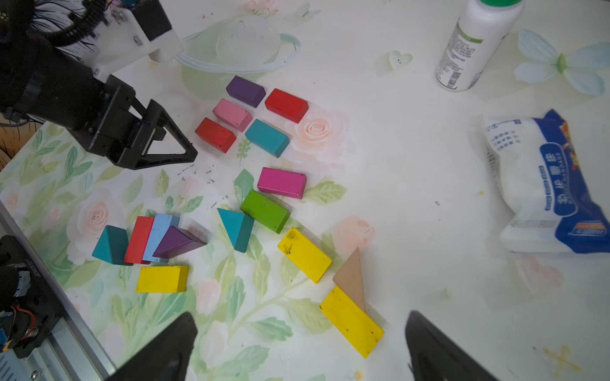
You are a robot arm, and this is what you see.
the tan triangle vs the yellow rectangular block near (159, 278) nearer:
tan triangle
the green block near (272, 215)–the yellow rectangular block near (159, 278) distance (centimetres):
16.0
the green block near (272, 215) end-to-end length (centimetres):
6.2
